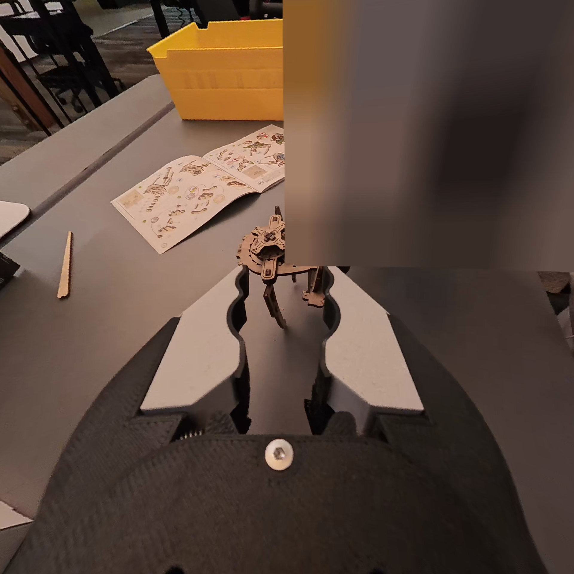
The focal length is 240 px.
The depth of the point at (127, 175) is 365 millimetres.
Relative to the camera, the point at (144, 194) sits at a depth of 326 millimetres.
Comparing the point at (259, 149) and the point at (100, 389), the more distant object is the point at (259, 149).
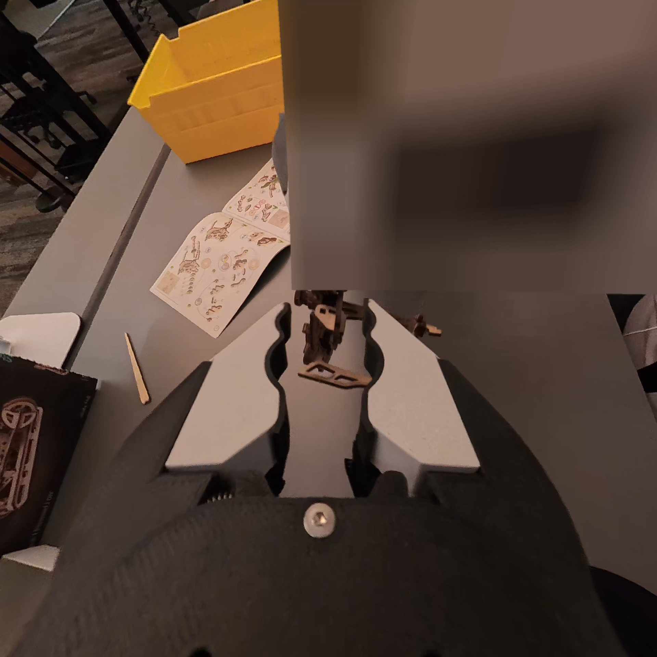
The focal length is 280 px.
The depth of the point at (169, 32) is 2837 millimetres.
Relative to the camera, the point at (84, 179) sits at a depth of 1946 millimetres.
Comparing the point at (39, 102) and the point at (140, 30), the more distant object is the point at (140, 30).
